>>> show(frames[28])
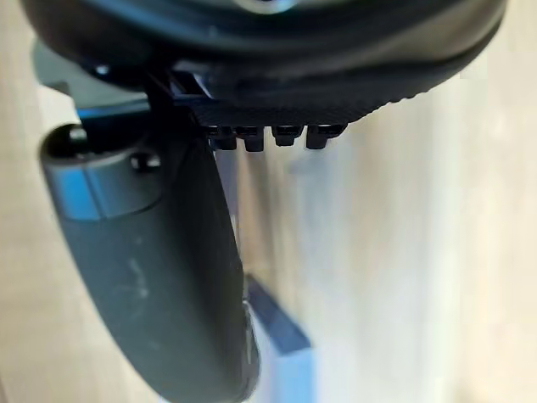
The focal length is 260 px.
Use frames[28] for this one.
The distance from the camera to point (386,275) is 15 cm.
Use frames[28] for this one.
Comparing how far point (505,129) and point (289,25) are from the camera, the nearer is point (289,25).
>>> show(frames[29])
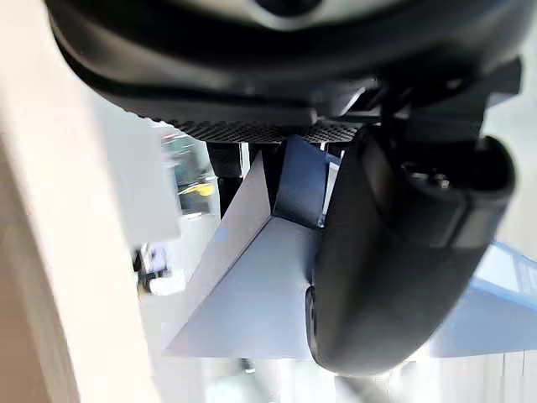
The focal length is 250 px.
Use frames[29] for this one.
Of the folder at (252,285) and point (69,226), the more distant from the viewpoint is point (69,226).
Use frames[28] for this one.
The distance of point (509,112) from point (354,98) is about 9 cm.
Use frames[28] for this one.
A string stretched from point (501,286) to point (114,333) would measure 15 cm.
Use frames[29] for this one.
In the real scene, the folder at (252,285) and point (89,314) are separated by 18 cm, point to point.
